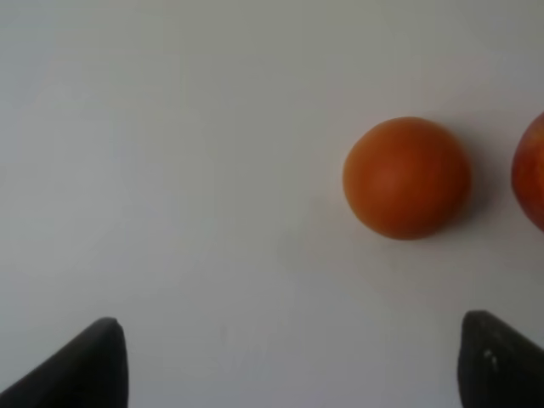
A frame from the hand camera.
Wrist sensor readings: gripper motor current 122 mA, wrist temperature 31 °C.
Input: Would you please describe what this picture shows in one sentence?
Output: Two round, reddish-orange objects that look like fruit or tomatoes, one of them cut off by the right edge, rest on a plain pale surface, with dark gripper fingers visible at the bottom corners.
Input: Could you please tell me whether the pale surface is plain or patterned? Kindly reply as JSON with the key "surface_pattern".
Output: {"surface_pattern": "plain"}
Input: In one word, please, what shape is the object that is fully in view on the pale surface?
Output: Round
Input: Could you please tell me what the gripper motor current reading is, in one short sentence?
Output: The gripper motor current is 122 mA.
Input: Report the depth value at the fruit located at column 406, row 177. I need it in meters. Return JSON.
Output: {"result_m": 0.260}
